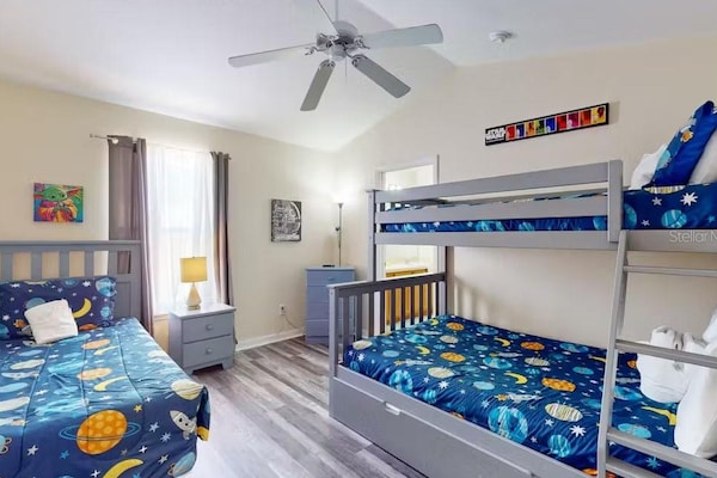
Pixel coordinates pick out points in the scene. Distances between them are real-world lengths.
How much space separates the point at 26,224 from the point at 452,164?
369 cm

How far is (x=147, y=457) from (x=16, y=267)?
2220 mm

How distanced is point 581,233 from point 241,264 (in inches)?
131

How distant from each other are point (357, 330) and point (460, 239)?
1097 millimetres

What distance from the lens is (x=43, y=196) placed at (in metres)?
2.89

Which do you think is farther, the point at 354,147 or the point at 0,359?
the point at 354,147

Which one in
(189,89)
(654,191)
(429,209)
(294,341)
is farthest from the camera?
(294,341)

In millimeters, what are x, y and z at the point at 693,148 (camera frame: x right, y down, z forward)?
(1416, -382, 1507)

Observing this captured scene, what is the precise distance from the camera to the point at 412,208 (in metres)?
2.67

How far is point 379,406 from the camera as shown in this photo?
2.24 meters

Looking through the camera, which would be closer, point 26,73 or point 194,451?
point 194,451

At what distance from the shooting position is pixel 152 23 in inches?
92.0

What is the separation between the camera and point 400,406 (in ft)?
6.95

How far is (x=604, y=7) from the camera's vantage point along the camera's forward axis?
2030 mm

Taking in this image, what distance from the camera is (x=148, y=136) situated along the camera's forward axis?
11.1 feet

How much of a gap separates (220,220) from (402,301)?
2.09 meters

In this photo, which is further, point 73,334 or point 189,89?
point 189,89

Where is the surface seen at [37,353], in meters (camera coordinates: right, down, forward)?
(-2.05, 0.73, 2.27)

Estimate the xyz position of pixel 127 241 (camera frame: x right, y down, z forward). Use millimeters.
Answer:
(-2066, 26, 3166)

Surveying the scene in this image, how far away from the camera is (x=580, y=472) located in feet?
4.66

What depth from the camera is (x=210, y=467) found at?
2043 millimetres

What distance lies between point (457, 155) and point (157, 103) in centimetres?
286

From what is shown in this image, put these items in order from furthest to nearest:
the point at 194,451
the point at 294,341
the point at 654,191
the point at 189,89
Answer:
the point at 294,341
the point at 189,89
the point at 194,451
the point at 654,191
